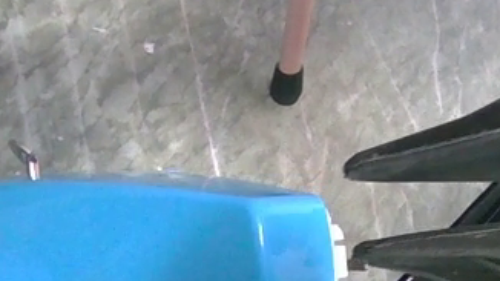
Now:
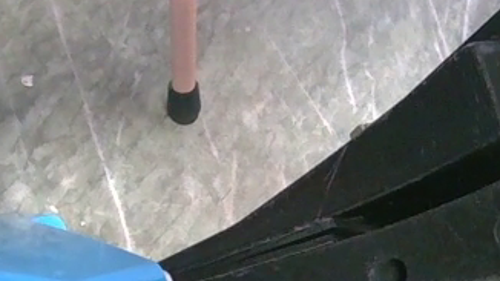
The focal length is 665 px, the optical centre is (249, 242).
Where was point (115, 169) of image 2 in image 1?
[218, 140]
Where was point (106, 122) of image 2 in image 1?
[214, 94]
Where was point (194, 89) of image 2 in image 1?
[298, 72]
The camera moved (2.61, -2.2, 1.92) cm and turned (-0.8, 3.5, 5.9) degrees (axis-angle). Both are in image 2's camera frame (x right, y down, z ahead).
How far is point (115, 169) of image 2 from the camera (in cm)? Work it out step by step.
In image 1: (218, 140)
Lens distortion: small
Corrected for the turn = (218, 140) rotated by (0.8, -3.5, -5.9) degrees = (166, 136)
Shift in x = 166 − 115 = 51 px
Pixels from centre = 166 − 249 = -83 px
Depth = (focal length × move right − pixels from centre × move ahead) ÷ shift = (665 × 2.61 − (-83) × 1.92) ÷ 51 = (1735.65 − (-159.36)) ÷ 51 = 1895.01 ÷ 51 = 37.2 cm
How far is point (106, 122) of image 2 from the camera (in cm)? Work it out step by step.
In image 1: (214, 94)
Lens distortion: small
Corrected for the turn = (214, 94) rotated by (0.8, -3.5, -5.9) degrees = (157, 90)
Shift in x = 157 − 106 = 51 px
Pixels from centre = 157 − 249 = -92 px
Depth = (focal length × move right − pixels from centre × move ahead) ÷ shift = (665 × 2.61 − (-92) × 1.92) ÷ 51 = (1735.65 − (-176.64)) ÷ 51 = 1912.29 ÷ 51 = 37.5 cm
